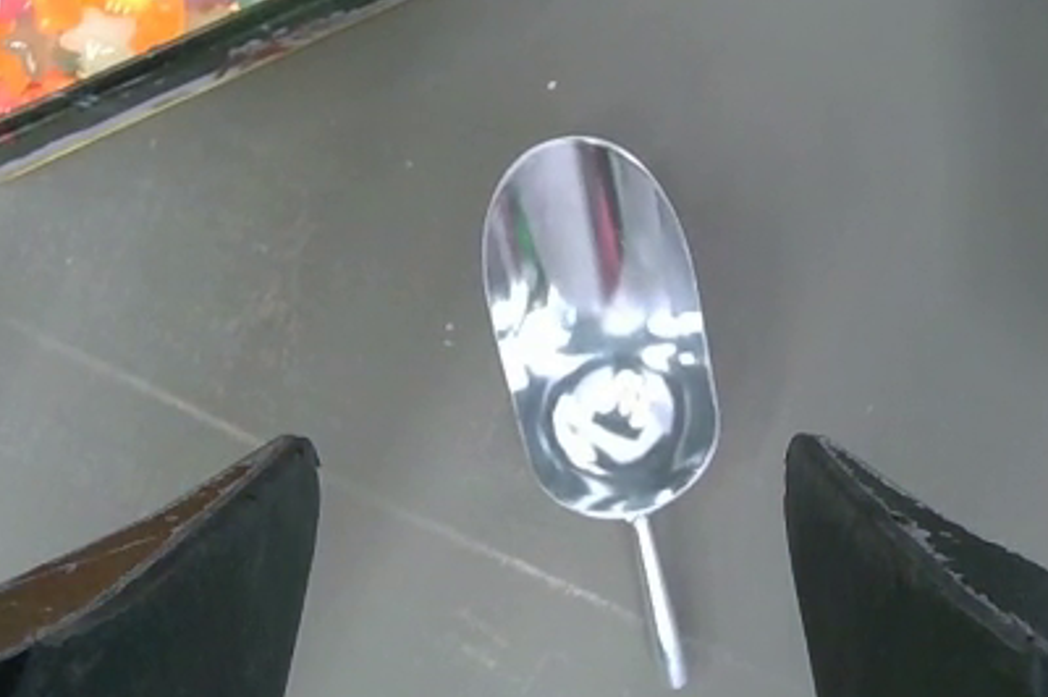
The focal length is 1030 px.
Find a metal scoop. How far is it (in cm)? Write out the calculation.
Position in the image: (590, 286)
Edge pixels: (522, 435), (714, 392)
Size in the image = √((714 − 522)² + (435 − 392)²) = 197 px
True size ≈ 5.8 cm
Distance from the camera = focal length × true size / size in the image = 1030 × 5.8 / 197 = 30.3 cm
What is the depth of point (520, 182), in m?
0.273
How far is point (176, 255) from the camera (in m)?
0.325
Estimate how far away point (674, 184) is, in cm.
33.4
